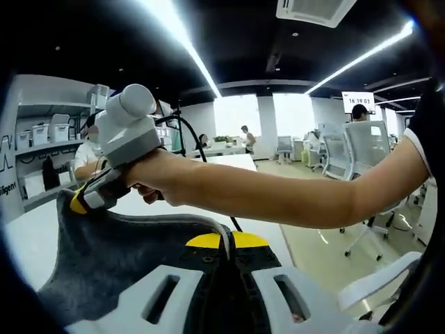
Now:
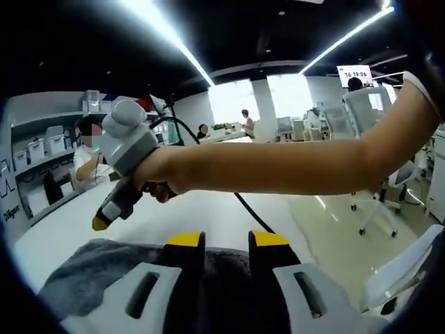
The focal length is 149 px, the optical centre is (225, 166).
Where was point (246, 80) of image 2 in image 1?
[252, 95]
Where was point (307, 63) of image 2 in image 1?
[314, 84]
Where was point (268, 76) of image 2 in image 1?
[274, 94]
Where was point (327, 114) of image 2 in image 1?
[327, 139]
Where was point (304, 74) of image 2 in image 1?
[310, 94]
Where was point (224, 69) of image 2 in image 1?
[232, 82]
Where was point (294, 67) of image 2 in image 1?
[301, 87]
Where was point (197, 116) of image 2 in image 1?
[199, 125]
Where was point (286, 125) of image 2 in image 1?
[286, 144]
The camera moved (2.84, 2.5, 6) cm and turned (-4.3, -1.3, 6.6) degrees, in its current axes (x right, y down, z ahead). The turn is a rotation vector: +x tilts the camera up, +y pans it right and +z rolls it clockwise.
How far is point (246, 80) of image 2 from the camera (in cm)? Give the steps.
In image 1: (252, 95)
Lens distortion: too large to triangulate
Estimated depth ≈ 484.4 cm
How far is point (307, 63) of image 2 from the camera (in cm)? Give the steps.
In image 1: (314, 84)
Lens distortion: too large to triangulate
Estimated depth ≈ 389.7 cm
